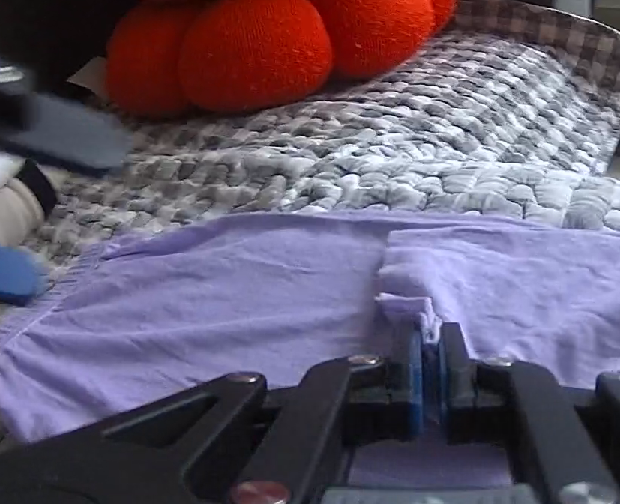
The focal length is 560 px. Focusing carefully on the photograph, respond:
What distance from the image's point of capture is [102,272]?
25.4cm

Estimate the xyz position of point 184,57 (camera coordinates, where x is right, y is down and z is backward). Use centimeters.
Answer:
(-10.9, -15.7, -43.7)

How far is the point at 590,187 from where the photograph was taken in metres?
0.237

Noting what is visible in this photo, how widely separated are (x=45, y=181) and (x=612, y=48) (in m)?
0.541

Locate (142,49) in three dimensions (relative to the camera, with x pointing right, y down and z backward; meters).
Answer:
(-0.157, -0.175, -0.465)

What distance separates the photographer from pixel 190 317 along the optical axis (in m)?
0.216

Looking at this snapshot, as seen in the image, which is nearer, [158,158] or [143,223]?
[143,223]

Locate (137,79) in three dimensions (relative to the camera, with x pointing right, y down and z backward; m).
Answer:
(-0.158, -0.148, -0.466)

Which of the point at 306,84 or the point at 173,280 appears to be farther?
the point at 306,84

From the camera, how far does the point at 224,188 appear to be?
339mm

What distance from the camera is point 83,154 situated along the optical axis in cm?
11.6

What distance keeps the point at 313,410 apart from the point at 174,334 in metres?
0.136

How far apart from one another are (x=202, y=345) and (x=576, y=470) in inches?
6.22

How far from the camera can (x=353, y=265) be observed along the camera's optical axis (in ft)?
0.723

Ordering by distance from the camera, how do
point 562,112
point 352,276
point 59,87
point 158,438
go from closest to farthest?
point 158,438
point 352,276
point 562,112
point 59,87

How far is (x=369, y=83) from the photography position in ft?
1.541

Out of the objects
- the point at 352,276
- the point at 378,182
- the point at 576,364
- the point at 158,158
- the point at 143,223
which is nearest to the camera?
the point at 576,364

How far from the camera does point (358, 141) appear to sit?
0.371 metres

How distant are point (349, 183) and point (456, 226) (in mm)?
76

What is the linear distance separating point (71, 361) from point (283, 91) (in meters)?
0.288

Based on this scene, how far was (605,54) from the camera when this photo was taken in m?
0.494

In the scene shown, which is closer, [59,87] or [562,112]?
[562,112]

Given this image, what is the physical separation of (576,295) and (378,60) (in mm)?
330
